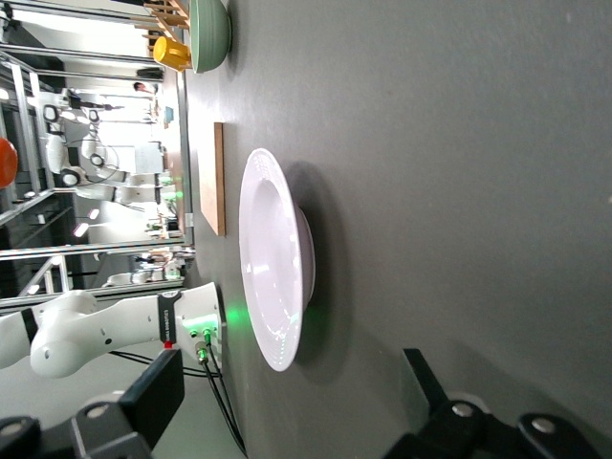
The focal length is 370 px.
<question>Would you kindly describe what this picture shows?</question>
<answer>The photo, turned on its side, shows a grey tabletop with some dishes and a wooden board on it, black gripper fingers at the edge, and white robot arms in the background.</answer>
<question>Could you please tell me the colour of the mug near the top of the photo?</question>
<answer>Yellow-orange</answer>
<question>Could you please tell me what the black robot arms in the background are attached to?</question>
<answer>The robot arms in the background are actually white, not black.</answer>
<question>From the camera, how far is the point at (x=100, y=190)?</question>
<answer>Around 2537 millimeters.</answer>
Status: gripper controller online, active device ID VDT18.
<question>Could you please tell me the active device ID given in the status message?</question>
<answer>The active device ID is VDT18.</answer>
